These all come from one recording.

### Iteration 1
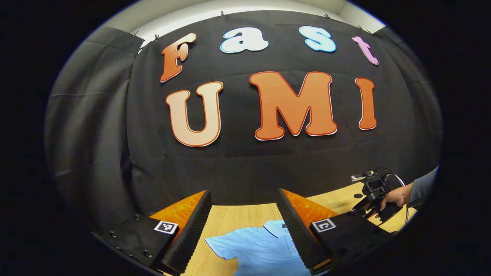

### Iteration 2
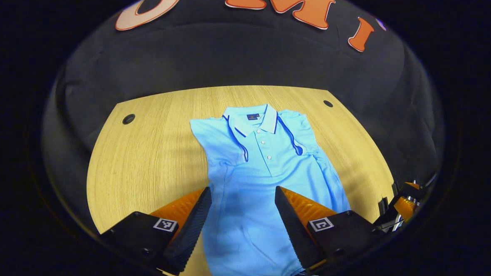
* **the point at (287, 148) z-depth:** 35.0 centimeters.
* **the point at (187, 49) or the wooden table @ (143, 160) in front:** The wooden table @ (143, 160).
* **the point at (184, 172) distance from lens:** 27.0 centimeters.
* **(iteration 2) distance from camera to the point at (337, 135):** 40.8 centimeters.
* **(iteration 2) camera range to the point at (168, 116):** 37.8 centimeters.
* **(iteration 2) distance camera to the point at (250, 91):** 51.8 centimeters.
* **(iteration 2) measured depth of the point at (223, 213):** 22.0 centimeters.
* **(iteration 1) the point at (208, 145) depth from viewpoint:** 58.1 centimeters.
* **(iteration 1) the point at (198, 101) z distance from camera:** 59.2 centimeters.
